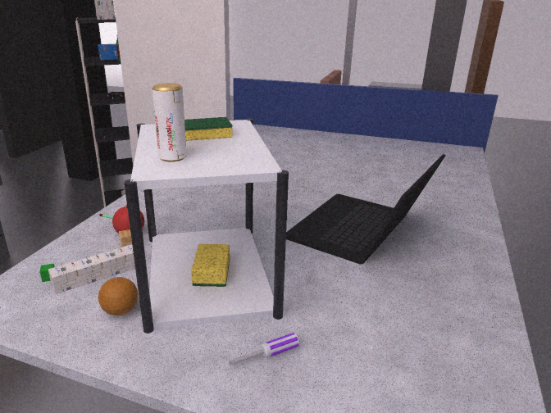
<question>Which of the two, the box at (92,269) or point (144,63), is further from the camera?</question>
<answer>point (144,63)</answer>
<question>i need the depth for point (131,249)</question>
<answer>1.047m</answer>
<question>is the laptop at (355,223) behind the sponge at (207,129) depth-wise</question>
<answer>yes</answer>
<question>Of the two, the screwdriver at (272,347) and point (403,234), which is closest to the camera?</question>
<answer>the screwdriver at (272,347)</answer>
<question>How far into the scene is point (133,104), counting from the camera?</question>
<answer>2.281m</answer>
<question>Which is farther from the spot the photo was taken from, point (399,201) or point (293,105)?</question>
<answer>point (293,105)</answer>
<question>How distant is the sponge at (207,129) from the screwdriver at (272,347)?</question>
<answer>0.454m</answer>
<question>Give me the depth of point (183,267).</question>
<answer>1.036m</answer>
